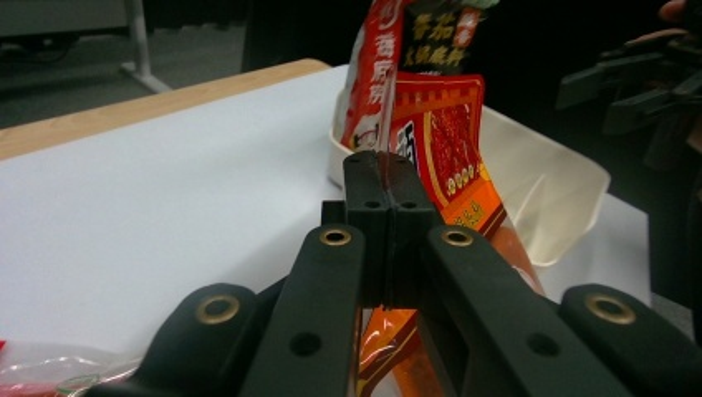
(1) Work out how far the spot at (32, 73) is from the camera's viewpoint. [centimeters]
Solution: Roughly 152.7 centimetres.
(2) Give me the range from the camera to the spot at (42, 50). [centimeters]
Solution: Roughly 166.2 centimetres.
(3) What's the z-distance of the spot at (227, 373) from the camera? [centimeters]
Solution: Roughly 4.8 centimetres.
(4) The spot at (474, 200) — depth? [centimeters]
Solution: Roughly 18.8 centimetres.
(5) If you measured from the camera, would the spot at (75, 283) or the spot at (138, 27) be closer?
Solution: The spot at (75, 283).
(6) How far from the spot at (75, 283) is the spot at (32, 73)? [centimeters]
Solution: Roughly 185.8 centimetres.
(7) Depth estimate for the spot at (72, 321), please. [centimeters]
Solution: Roughly 20.9 centimetres.
(8) What's the distance between the spot at (72, 321) and the spot at (227, 373)? [centimeters]
Solution: Roughly 22.3 centimetres.
